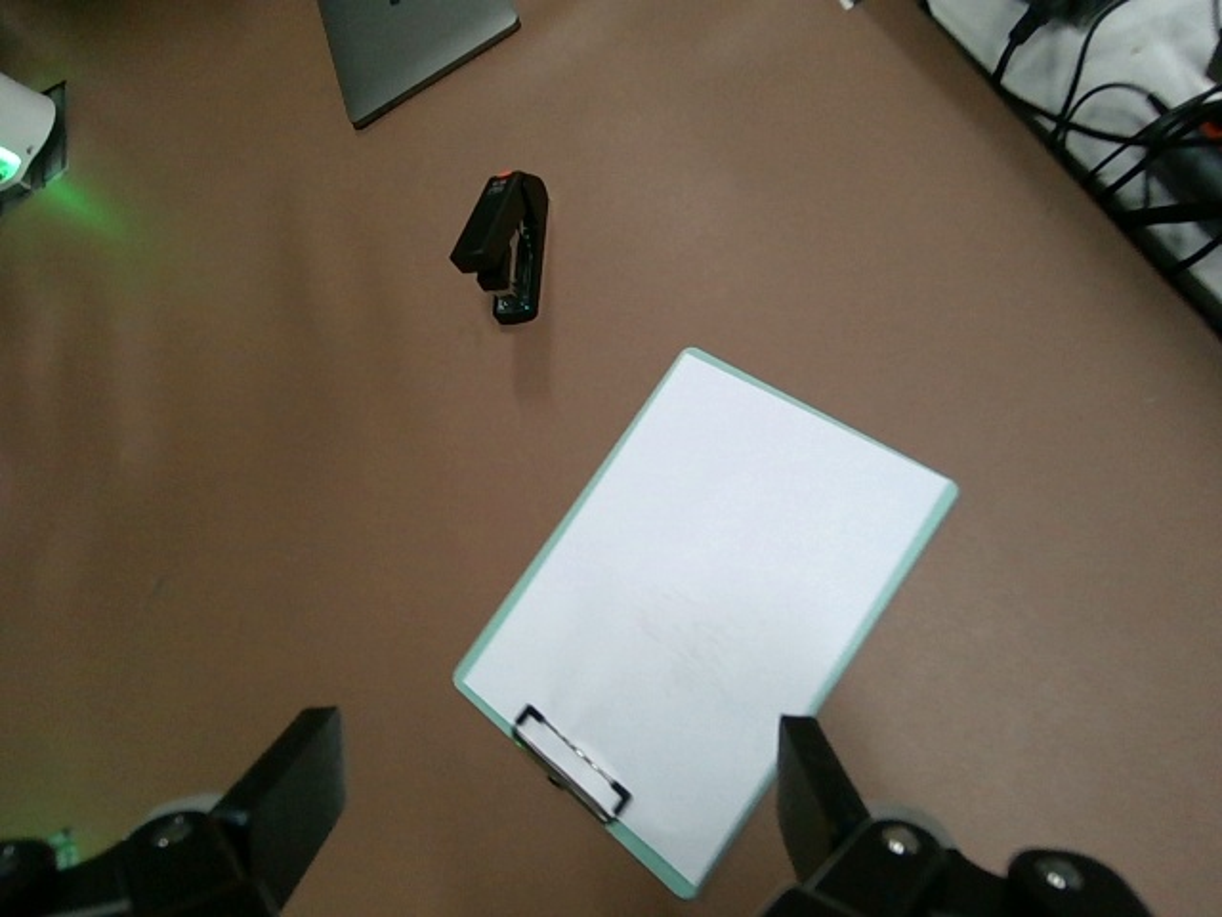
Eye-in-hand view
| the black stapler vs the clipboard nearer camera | the clipboard |
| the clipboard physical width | 22 cm |
